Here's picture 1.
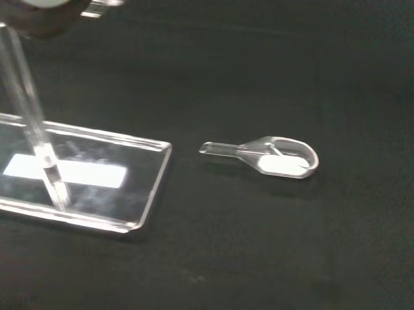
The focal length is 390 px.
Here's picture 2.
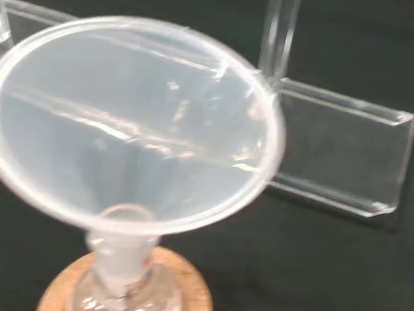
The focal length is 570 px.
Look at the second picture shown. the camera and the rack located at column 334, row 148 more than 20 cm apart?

yes

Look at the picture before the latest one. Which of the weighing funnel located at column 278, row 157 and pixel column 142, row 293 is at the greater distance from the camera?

The weighing funnel located at column 278, row 157 is the more distant one.

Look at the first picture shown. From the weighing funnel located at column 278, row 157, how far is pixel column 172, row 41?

Straight line: 23.9 cm.

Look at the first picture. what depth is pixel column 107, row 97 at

Approximately 43.0 cm.

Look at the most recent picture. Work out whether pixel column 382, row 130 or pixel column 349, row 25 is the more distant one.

The more distant is pixel column 349, row 25.

